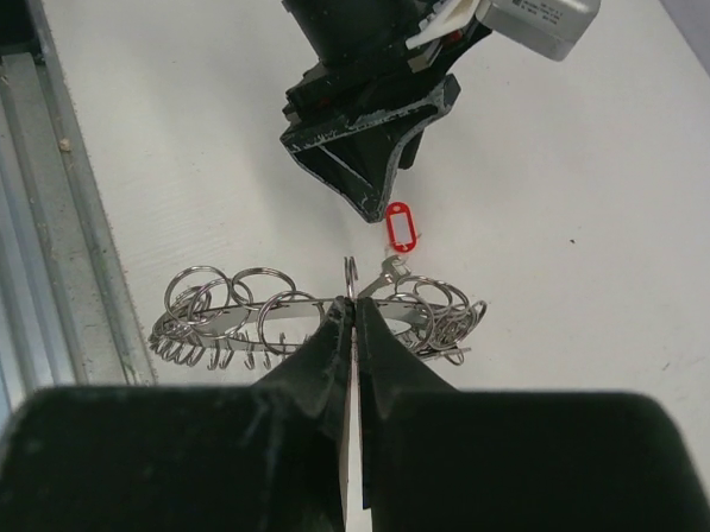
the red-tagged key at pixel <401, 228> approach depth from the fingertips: 0.191 m
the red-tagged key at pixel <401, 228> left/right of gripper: right
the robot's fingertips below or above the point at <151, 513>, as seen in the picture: above
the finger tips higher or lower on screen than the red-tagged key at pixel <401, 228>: lower
